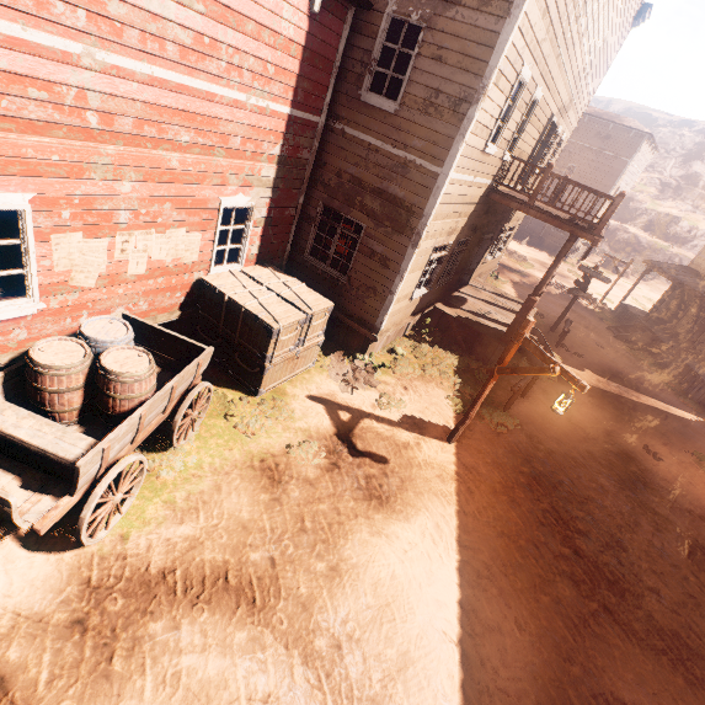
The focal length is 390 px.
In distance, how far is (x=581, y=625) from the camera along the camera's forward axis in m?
6.45

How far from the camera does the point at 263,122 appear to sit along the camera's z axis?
723 cm

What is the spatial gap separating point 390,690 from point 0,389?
5.97m

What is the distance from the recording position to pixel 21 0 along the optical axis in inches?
156

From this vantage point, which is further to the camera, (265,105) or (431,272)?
(431,272)

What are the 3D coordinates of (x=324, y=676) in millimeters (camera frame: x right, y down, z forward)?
(-340, 3878, 4718)

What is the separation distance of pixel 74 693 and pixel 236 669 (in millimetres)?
1574

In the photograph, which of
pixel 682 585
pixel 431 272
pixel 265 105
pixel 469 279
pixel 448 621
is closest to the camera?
pixel 448 621

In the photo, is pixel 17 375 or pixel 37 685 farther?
pixel 17 375

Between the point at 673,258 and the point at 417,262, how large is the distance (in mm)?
52341

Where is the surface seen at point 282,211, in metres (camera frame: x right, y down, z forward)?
(-1.60, -3.24, 9.00)

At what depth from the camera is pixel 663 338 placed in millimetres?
20466

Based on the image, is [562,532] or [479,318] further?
[479,318]

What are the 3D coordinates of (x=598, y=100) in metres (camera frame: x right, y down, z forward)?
(47.68, -48.94, 76.44)

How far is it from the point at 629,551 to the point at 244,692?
8005mm

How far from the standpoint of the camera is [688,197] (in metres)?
54.3

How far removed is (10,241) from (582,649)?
10.1 meters

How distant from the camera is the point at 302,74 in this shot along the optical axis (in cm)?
734

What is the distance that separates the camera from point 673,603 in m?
7.50

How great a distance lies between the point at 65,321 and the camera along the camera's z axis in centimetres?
619

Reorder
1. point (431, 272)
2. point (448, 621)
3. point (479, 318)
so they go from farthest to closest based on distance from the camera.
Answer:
point (479, 318)
point (431, 272)
point (448, 621)

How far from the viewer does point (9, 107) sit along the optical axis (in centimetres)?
432

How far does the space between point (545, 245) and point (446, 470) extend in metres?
36.7
